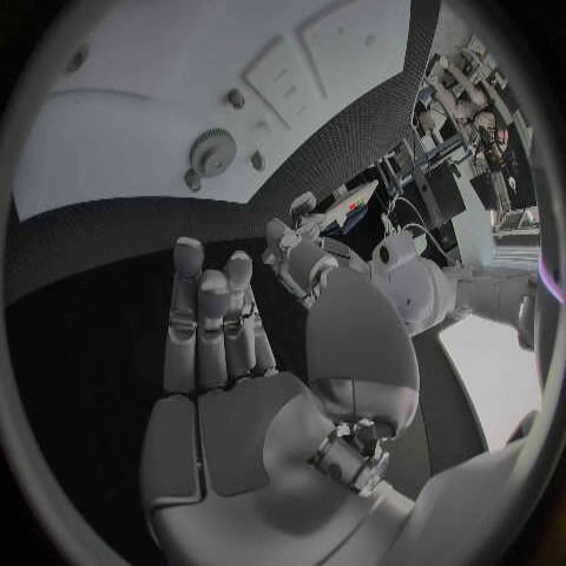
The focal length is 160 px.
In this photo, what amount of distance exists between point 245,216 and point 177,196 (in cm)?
22.0

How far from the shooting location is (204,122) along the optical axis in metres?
0.125

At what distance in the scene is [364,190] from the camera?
113.3 cm

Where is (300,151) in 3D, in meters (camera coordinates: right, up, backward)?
(0.041, 0.204, -0.268)

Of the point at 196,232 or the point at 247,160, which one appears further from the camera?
the point at 196,232

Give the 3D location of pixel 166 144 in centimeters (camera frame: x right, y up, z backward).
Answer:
(-11.9, 11.8, -11.8)

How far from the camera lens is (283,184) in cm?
35.7

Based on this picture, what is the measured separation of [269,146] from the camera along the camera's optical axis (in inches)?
8.52

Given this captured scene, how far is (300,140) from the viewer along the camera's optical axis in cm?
23.6

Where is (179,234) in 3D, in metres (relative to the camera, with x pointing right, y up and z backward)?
(-0.206, 0.081, -0.286)

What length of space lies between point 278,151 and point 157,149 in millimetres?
191

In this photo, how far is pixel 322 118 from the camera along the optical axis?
0.203m

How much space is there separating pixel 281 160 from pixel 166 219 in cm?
22.4

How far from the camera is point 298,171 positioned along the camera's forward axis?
13.23 inches

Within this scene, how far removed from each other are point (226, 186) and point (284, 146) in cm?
11.5

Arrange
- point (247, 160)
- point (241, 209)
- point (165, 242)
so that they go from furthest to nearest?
point (241, 209)
point (165, 242)
point (247, 160)

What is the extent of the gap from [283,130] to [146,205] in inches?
8.66

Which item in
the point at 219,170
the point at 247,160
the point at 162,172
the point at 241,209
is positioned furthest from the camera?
the point at 241,209

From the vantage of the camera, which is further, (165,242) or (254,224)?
(254,224)

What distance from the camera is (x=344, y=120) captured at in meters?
0.228

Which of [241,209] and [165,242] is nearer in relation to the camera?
[165,242]

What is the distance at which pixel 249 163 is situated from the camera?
0.228m

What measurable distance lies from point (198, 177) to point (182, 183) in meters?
0.029
